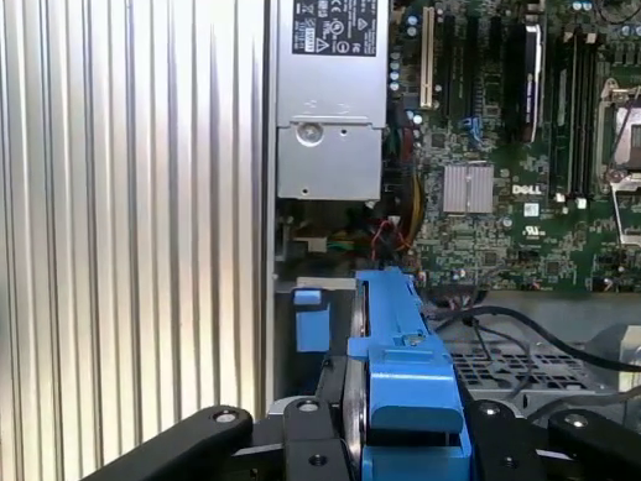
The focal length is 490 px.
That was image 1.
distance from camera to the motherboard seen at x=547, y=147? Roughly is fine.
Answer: It's 427 mm away.
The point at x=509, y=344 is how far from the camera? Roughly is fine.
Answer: 458 mm.
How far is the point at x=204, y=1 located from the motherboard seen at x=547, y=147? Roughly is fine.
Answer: roughly 314 mm
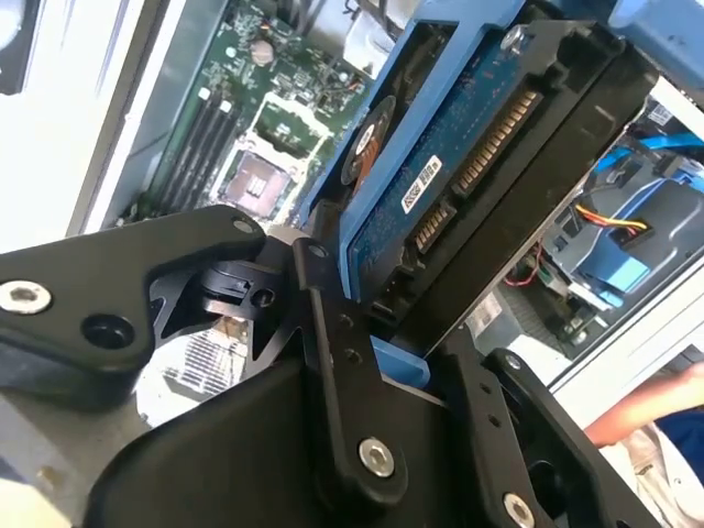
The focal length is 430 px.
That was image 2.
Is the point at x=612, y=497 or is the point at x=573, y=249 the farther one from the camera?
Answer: The point at x=573, y=249 is the more distant one.
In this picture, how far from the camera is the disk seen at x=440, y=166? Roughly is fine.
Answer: Looks like 101 mm.
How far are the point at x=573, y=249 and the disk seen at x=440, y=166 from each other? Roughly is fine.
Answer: It comes to 300 mm.
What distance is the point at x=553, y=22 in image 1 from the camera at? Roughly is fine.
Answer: Its depth is about 414 mm.
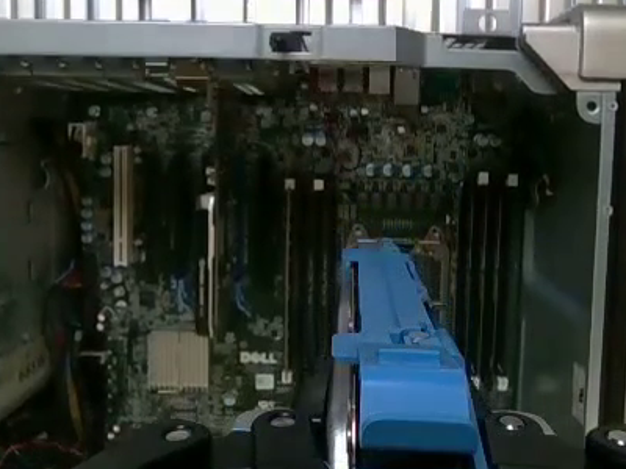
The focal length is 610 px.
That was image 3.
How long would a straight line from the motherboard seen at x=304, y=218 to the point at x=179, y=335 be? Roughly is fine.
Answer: Estimated: 128 mm.
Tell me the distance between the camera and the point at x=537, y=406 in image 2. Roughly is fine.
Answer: Roughly 103 mm from the viewpoint.
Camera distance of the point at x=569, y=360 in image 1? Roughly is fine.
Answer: It's roughly 418 mm from the lens.
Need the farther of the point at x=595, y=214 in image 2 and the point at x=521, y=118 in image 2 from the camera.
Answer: The point at x=595, y=214 in image 2 is further away.
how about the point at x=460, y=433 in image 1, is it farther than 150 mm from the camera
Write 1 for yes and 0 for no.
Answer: 0
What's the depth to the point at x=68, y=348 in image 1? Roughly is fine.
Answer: Somewhere near 330 mm.
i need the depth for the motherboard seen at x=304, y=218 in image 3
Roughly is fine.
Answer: Its depth is about 447 mm.
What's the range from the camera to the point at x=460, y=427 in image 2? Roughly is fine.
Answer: I'd estimate 84 mm.
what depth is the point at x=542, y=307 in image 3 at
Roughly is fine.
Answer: About 412 mm from the camera.
